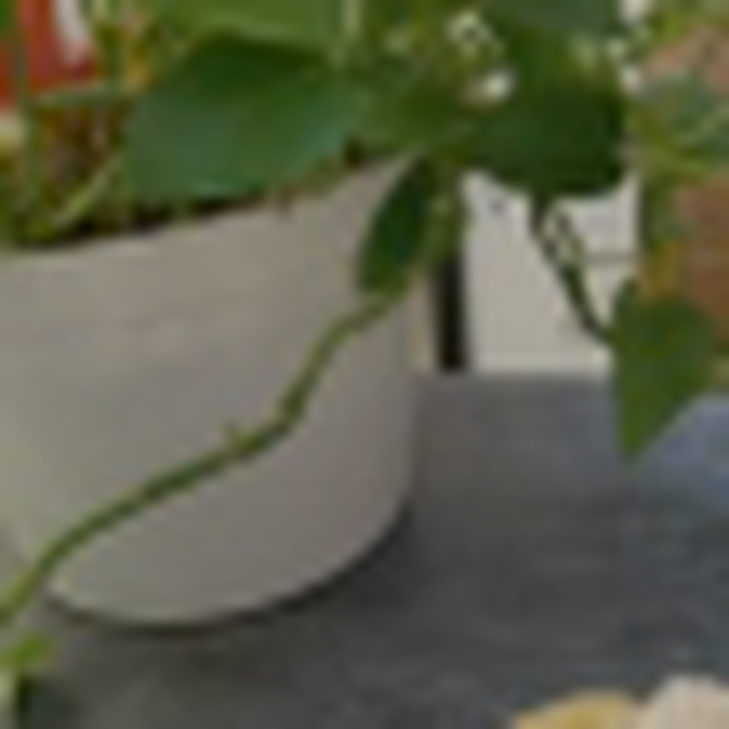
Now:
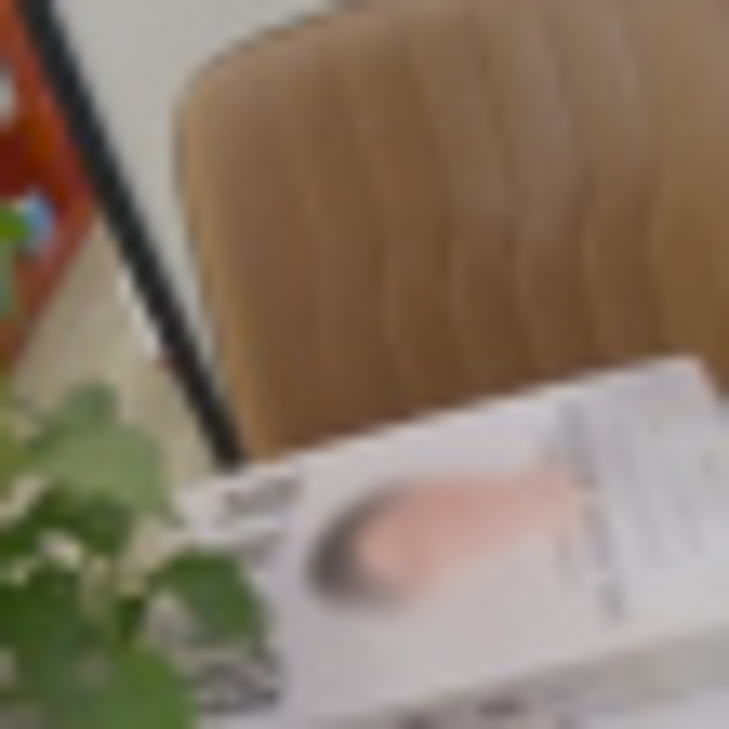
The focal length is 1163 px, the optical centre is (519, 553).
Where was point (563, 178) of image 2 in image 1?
out of view
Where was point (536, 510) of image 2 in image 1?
out of view
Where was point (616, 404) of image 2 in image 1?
out of view
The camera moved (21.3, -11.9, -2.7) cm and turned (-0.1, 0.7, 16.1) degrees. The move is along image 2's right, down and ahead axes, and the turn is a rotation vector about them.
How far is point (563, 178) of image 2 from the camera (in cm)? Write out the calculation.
Match in image 1: out of view, so can't triangulate
Depth: about 75.9 cm
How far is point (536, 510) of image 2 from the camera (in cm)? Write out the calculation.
Match in image 1: out of view, so can't triangulate
Depth: about 38.5 cm
